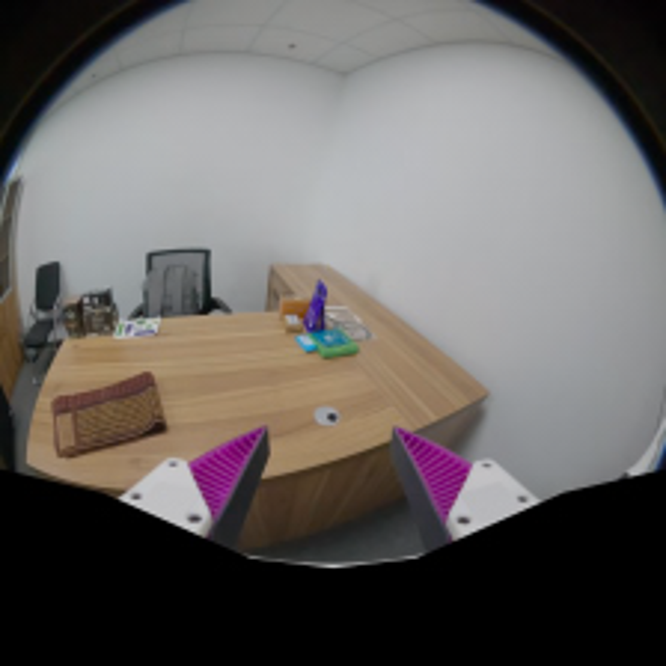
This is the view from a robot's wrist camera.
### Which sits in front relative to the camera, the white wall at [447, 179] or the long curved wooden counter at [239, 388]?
the long curved wooden counter

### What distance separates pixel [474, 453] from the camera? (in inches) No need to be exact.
41 inches

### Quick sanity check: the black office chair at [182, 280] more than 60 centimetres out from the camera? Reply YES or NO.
YES

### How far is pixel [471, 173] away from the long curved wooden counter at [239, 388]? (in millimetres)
1268 millimetres

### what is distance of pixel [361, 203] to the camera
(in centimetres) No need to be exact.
158 centimetres

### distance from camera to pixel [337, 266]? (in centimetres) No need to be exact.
189 centimetres

